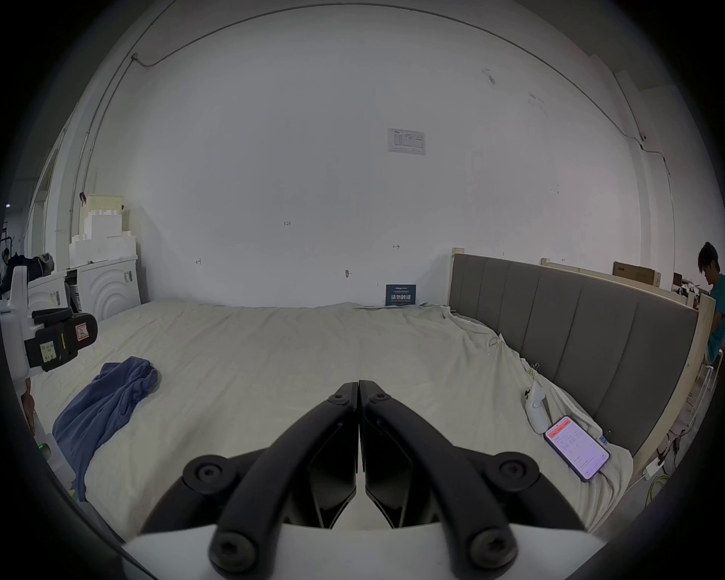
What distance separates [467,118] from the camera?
3.300ft

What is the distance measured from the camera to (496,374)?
1.554 feet

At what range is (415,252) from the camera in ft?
3.892

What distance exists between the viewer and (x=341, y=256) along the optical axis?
1.170 metres

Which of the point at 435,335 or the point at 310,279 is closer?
the point at 435,335

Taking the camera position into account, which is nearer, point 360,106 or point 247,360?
point 247,360

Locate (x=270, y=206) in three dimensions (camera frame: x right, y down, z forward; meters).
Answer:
(-0.523, -0.474, 1.086)

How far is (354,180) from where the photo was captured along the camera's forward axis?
108.4cm

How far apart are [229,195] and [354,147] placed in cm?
79.2

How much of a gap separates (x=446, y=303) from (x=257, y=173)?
1375mm

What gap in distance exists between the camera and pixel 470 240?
1186 mm

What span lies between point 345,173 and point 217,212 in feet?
2.673

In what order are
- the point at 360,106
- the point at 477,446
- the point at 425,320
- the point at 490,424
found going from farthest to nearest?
the point at 360,106 → the point at 425,320 → the point at 490,424 → the point at 477,446

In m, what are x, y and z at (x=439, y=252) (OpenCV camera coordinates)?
(0.447, -0.223, 1.193)

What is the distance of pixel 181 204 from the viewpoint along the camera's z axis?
102.6 cm

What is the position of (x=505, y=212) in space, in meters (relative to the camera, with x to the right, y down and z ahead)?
(0.937, -0.518, 1.155)

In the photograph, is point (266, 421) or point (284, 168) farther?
point (284, 168)

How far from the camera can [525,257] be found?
1229 mm

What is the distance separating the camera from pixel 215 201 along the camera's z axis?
105.0 centimetres

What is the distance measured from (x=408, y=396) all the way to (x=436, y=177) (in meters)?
1.161

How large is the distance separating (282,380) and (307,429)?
50.3 centimetres

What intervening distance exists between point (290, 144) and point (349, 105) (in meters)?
0.429

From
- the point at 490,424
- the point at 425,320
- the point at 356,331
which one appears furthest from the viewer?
the point at 425,320
